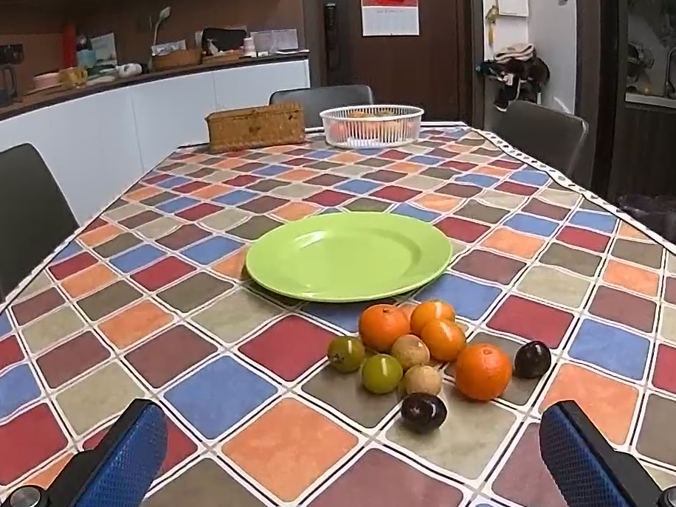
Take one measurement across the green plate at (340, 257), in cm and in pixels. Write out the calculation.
Actual span ≈ 21.7 cm
Opposite edges: (246, 257), (449, 257)
Span in pixels = 449 - 246 = 203 px
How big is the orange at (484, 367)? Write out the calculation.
Actual span ≈ 3.9 cm
Opposite edges: (469, 397), (495, 346)
Span in pixels = √((495 - 469)² + (397 - 346)²) = 57 px
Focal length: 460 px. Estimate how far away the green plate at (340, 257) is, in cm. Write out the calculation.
Depth = focal length × actual span / span in pixels = 460 × 21.7 / 203 = 49.2 cm
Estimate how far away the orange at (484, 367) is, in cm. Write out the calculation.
Depth = focal length × actual span / span in pixels = 460 × 3.9 / 57 = 31.5 cm
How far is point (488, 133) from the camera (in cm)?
111.0
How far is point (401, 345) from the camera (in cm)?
32.9
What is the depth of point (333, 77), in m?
2.47
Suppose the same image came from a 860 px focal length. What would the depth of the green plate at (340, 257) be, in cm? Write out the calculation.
Depth = focal length × actual span / span in pixels = 860 × 21.7 / 203 = 91.9 cm
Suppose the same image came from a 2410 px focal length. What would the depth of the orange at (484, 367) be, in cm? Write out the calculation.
Depth = focal length × actual span / span in pixels = 2410 × 3.9 / 57 = 164.9 cm
